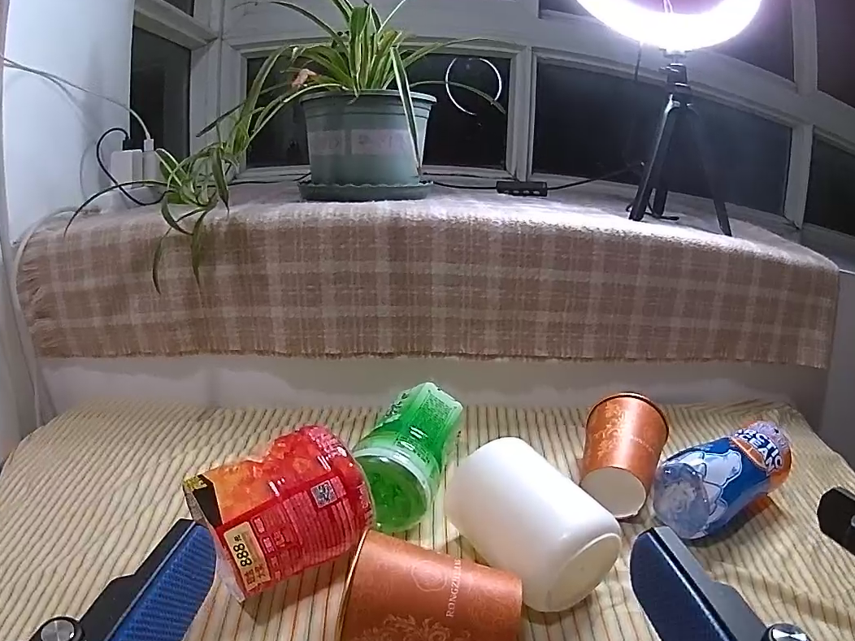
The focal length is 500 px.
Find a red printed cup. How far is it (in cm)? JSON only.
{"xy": [284, 510], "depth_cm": 26.0}
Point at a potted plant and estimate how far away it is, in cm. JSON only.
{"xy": [365, 132], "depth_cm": 46.4}
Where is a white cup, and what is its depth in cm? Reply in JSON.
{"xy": [531, 522], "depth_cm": 26.3}
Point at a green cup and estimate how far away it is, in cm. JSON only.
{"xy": [410, 453], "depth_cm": 32.7}
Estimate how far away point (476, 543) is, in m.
0.30
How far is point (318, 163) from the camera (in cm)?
49.7
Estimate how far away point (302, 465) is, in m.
0.28
